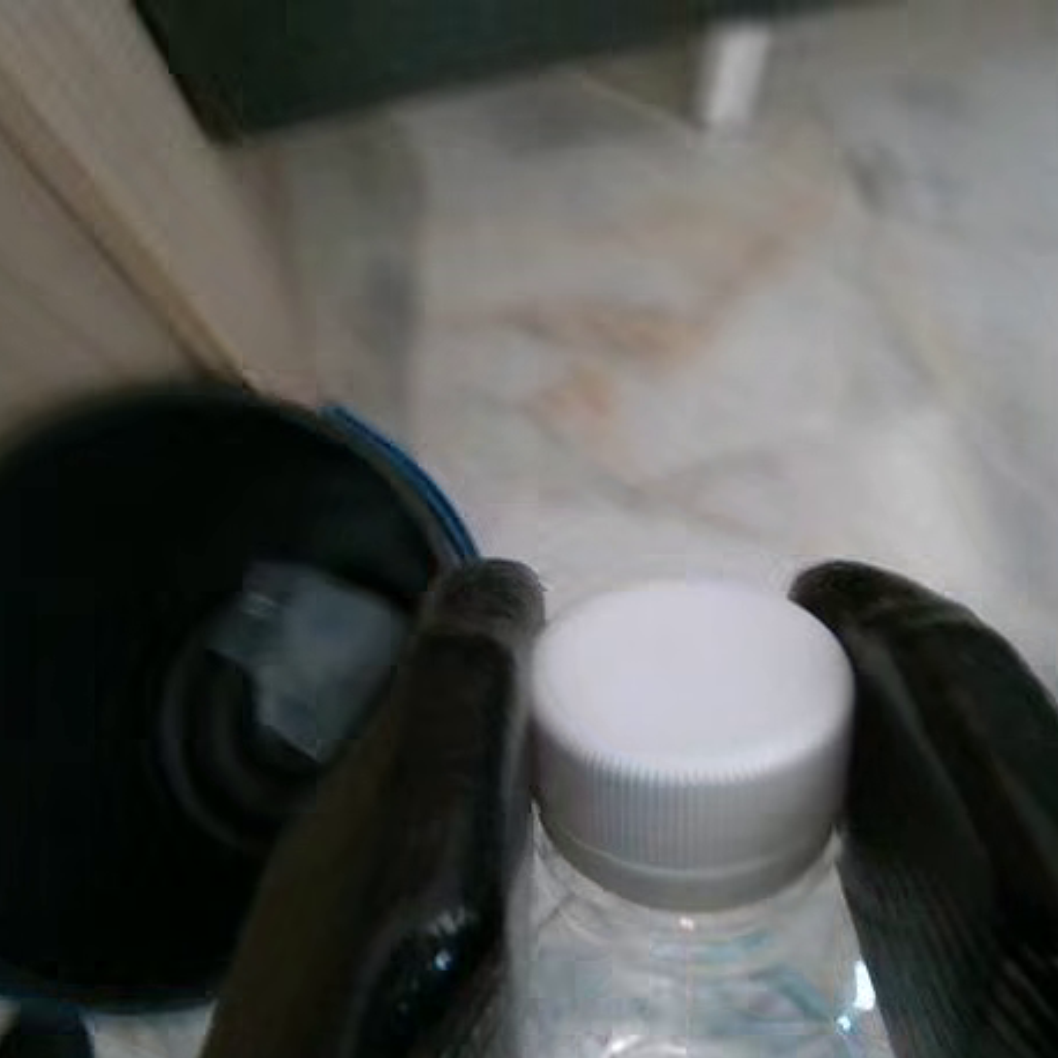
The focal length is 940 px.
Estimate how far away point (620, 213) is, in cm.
83.7
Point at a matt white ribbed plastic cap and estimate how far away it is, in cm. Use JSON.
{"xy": [694, 705], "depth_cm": 7.6}
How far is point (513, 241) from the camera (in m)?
0.834
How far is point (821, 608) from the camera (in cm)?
8.8
